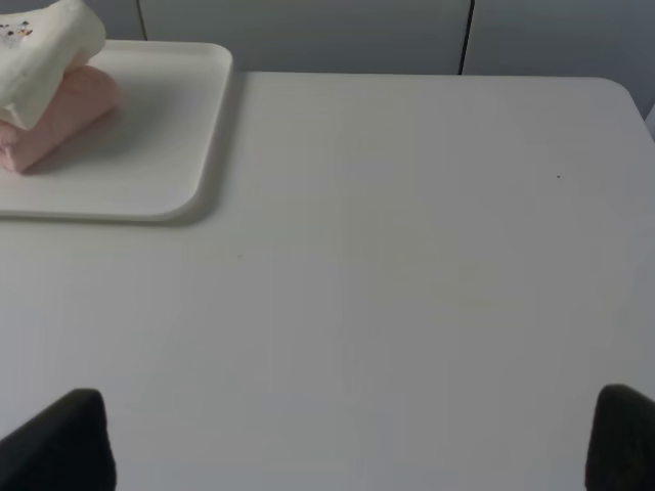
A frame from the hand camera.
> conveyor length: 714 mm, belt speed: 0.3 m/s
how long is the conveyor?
The conveyor is 714 mm long.
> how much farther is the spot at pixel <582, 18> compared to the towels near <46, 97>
Around 7 in deeper.
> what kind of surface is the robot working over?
a plain white tabletop
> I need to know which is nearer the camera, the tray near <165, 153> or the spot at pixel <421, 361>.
The spot at pixel <421, 361> is closer to the camera.
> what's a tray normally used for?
holding or carrying things
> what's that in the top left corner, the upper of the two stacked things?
a folded cream cloth
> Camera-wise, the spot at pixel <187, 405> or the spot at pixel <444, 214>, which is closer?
That would be the spot at pixel <187, 405>.
